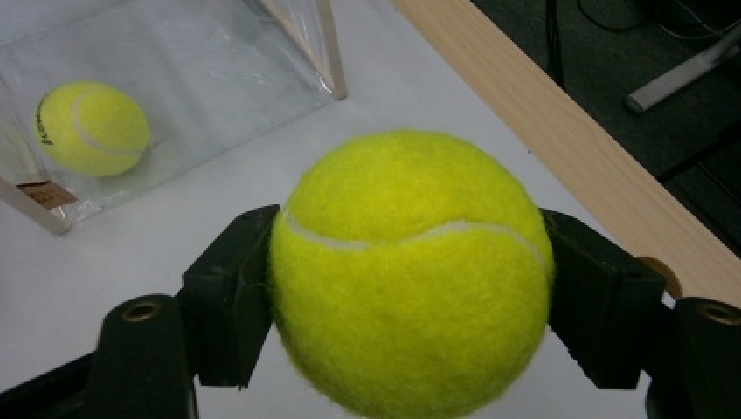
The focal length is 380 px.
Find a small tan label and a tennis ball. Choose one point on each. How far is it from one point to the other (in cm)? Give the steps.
Small tan label: at (53, 196), depth ≈ 24.5 cm
Tennis ball: at (91, 130), depth ≈ 24.9 cm
Offset across the image ≈ 4.9 cm
Depth offset = 24.9 - 24.5 = 0.4 cm
Total distance = √(offset across the image² + depth offset²) = √(4.9² + 0.4²) = 4.9 cm
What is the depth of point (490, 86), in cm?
37.9
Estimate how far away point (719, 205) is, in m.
1.03
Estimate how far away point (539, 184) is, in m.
0.32
